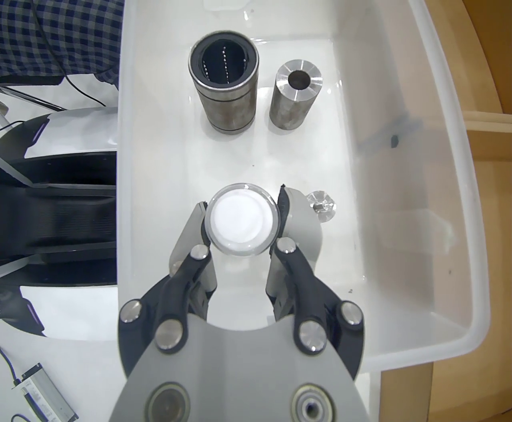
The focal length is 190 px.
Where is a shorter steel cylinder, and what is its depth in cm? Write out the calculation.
Pixel: (299, 81)
Edge pixels: (274, 85), (312, 104)
Size in pixels = √((312 − 274)² + (104 − 85)²) = 42 px
True size ≈ 3.5 cm
Distance = focal length × true size / size in pixels = 190 × 3.5 / 42 = 15.8 cm
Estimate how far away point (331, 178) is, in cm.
19.7
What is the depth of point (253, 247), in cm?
9.5
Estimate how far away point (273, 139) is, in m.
0.203
